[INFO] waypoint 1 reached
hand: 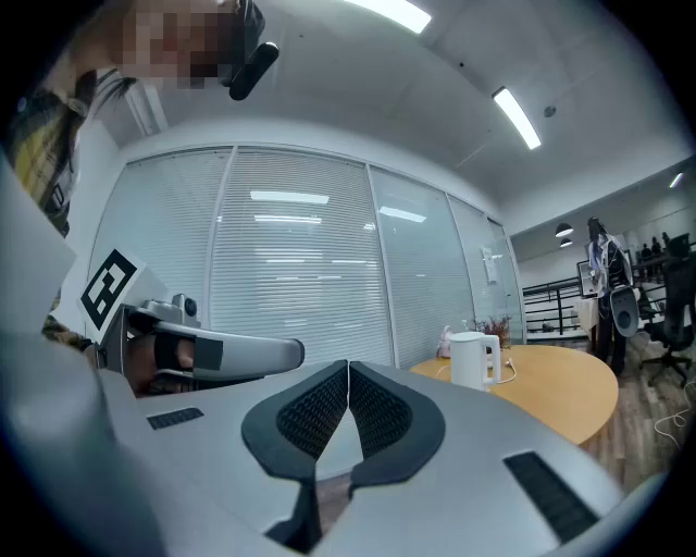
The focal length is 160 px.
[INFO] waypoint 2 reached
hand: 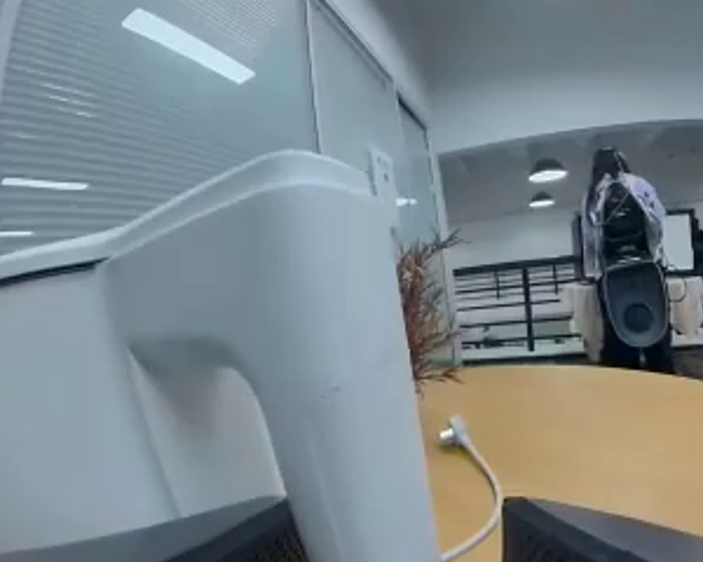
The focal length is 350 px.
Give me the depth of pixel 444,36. 318.6 cm
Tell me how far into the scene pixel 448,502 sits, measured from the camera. 29.6 cm
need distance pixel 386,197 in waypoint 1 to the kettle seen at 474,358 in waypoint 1 128.4 cm
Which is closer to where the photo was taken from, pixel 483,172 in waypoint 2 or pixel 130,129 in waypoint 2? pixel 130,129 in waypoint 2
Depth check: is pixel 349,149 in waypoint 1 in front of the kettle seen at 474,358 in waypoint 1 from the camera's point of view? no
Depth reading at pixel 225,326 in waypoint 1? 70.4 cm
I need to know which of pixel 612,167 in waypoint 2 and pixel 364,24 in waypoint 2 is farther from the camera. pixel 364,24 in waypoint 2
